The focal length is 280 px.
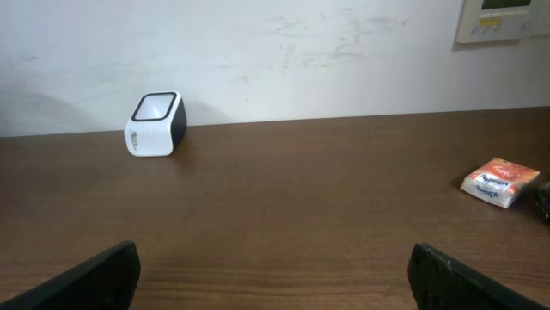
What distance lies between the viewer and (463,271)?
0.232ft

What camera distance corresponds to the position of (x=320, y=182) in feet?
1.373

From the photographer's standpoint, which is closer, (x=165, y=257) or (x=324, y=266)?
(x=324, y=266)

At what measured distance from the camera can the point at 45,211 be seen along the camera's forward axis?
0.406m

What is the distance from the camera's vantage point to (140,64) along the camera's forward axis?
587mm

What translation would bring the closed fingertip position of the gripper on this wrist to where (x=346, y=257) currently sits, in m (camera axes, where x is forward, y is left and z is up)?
(0.202, -0.080, -0.075)

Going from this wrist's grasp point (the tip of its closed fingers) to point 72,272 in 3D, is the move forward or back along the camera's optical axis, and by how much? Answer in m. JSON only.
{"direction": "back", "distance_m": 0.025}

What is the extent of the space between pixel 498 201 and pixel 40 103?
884 mm

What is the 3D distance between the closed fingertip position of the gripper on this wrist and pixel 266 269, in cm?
21.4

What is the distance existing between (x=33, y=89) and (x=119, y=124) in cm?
19.2

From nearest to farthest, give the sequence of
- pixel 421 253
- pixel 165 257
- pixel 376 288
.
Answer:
pixel 421 253
pixel 376 288
pixel 165 257

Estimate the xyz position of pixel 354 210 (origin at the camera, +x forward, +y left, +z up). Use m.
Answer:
(0.359, -0.106, -0.073)

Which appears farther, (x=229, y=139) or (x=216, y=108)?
(x=216, y=108)

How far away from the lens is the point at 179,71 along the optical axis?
1.943 ft

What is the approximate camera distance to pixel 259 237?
0.331 metres

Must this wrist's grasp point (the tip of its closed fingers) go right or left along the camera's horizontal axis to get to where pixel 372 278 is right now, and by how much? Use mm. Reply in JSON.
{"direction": "right", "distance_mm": 99}

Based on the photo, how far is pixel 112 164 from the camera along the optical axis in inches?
20.33

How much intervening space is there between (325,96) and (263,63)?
151 mm

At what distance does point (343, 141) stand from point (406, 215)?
212 millimetres

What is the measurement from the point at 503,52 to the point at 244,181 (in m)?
0.579

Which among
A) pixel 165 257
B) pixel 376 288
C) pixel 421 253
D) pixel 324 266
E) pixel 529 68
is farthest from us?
pixel 529 68

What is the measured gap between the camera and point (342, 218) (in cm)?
34.8

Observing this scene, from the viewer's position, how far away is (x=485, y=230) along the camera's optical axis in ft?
1.029

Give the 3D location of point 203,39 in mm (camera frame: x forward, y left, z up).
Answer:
(560, 140, 231)

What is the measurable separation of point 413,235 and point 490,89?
476 millimetres

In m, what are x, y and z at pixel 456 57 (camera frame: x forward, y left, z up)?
(0.564, -0.376, 0.197)

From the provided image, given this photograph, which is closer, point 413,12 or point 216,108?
point 413,12
